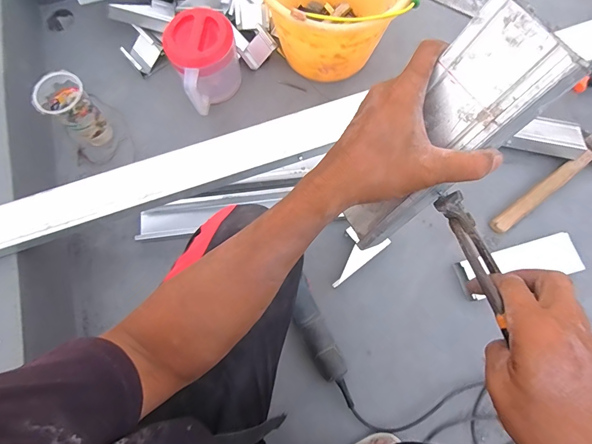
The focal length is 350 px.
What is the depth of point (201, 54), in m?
0.683
